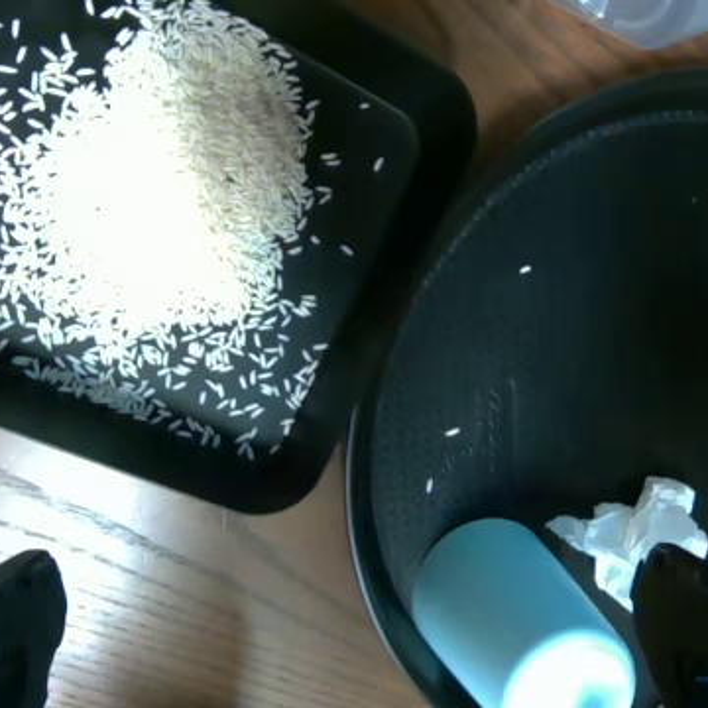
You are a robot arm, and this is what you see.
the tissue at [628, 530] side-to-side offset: right 137 millimeters
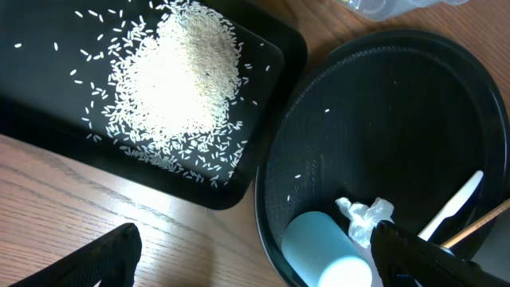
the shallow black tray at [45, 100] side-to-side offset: left 193 millimeters
